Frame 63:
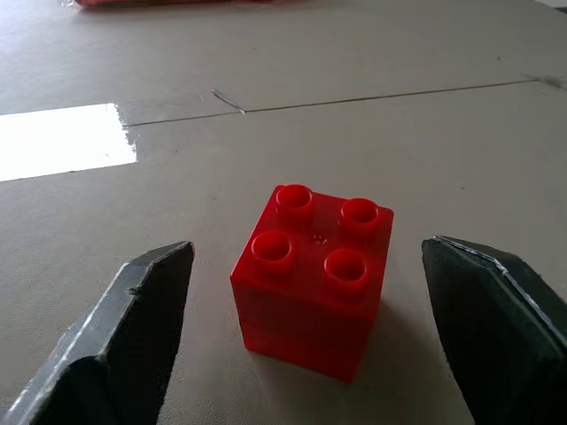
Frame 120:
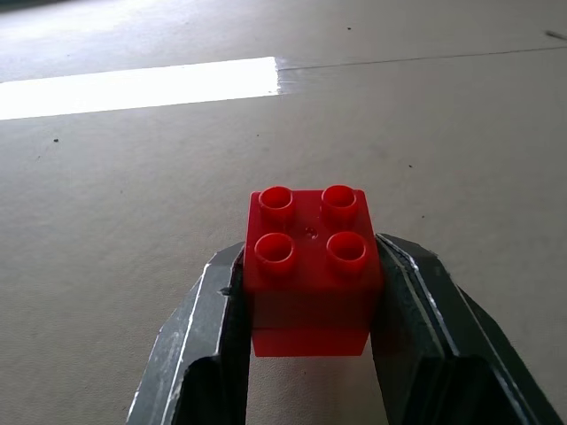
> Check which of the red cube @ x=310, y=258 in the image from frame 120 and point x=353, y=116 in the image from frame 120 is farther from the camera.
point x=353, y=116 in the image from frame 120
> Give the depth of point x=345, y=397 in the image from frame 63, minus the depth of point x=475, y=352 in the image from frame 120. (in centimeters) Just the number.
4.0
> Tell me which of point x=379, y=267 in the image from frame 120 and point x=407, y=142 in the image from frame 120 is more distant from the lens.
point x=407, y=142 in the image from frame 120
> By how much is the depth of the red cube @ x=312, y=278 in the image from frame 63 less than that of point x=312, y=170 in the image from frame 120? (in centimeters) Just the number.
7.4
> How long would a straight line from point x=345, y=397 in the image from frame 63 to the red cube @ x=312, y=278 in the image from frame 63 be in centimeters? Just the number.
4.1
